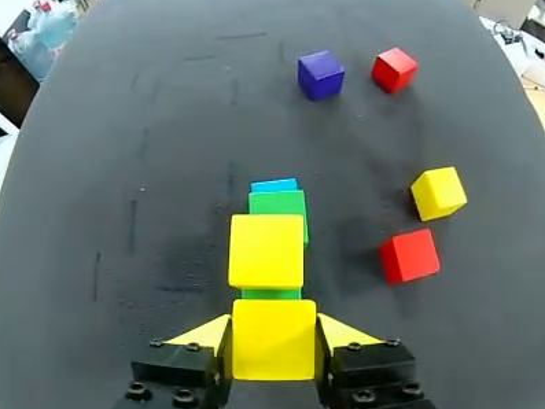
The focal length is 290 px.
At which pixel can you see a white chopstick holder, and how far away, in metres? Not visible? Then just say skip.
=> skip
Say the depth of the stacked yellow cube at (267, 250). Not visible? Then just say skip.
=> Looks like 0.123 meters.
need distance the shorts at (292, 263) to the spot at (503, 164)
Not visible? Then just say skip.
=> skip
